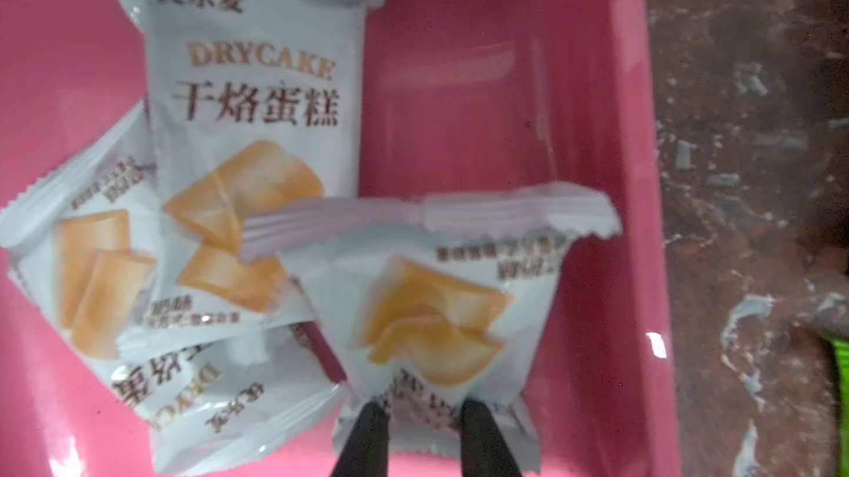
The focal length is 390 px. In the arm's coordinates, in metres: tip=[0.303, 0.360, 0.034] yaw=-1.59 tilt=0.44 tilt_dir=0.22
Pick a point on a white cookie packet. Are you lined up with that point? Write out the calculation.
White cookie packet: at (460, 347)
Where the gripper would land: (431, 384)
Error right in the image ≈ 0.010 m
Error up in the image ≈ 0.023 m
Image right, in the arm's axes = (cos(yaw), sin(yaw)) = (cos(-1.59), sin(-1.59)) = (-0.019, -1.000)
Image up, in the arm's axes = (-sin(yaw), cos(yaw)) = (1.000, -0.019)
Move = error right × image right + error up × image up = 0.010 × (-0.019, -1.000) + 0.023 × (1.000, -0.019) = (0.023, -0.010) m
Goal = tip + move = (0.303, 0.360) + (0.023, -0.010) = (0.326, 0.350) m
Distance to move = √(0.023² + (-0.010)²) = 0.025 m
Lined up (within 0.02 m)? 0.025 ≥ 0.02, so no
